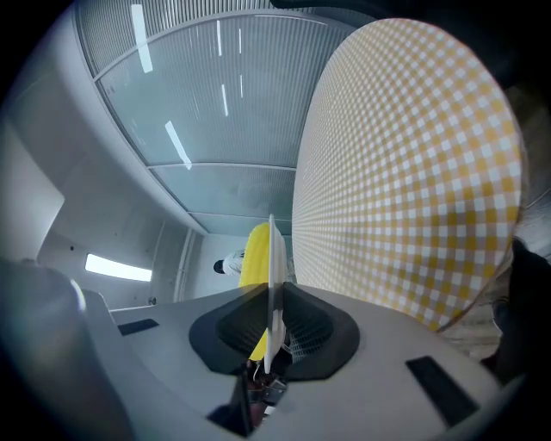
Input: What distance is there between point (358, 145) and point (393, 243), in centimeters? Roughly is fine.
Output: about 20 cm
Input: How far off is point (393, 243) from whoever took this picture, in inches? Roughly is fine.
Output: about 5 in
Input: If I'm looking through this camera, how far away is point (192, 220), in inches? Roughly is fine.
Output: about 90 in
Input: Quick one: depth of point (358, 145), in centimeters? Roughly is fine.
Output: about 21 cm
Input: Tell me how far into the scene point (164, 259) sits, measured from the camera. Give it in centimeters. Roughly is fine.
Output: about 226 cm
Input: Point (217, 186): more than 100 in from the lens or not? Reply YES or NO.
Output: NO
